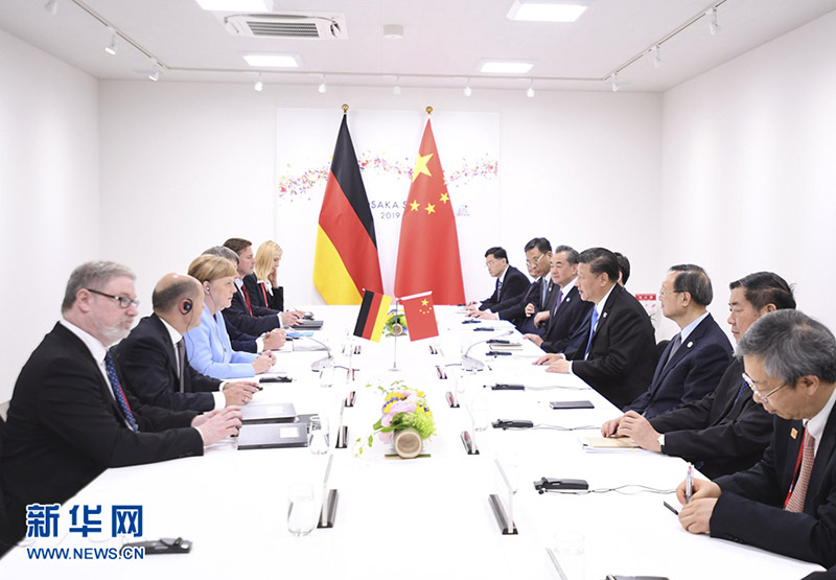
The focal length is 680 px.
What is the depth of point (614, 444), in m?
2.480
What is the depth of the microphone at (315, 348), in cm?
399.0
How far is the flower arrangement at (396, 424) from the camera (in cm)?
238.3
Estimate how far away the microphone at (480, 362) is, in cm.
402.3
